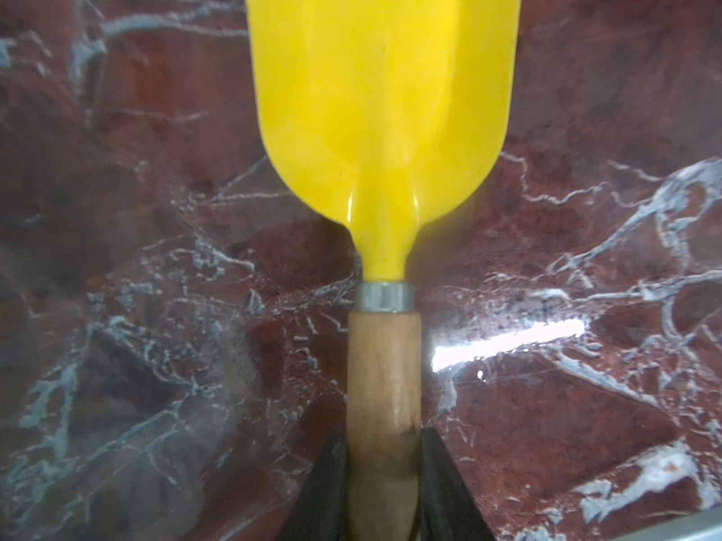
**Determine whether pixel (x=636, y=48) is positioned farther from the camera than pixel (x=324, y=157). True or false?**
True.

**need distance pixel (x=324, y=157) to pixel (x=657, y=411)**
6.6 in.

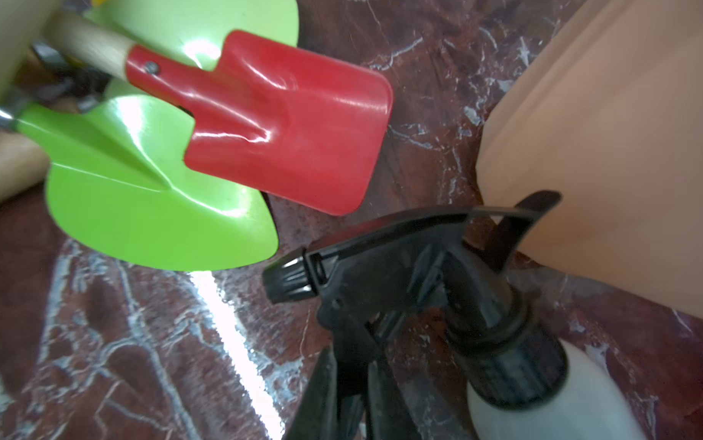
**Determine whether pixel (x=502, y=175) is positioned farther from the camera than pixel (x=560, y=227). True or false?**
True.

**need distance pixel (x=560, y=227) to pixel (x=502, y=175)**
1.3 in.

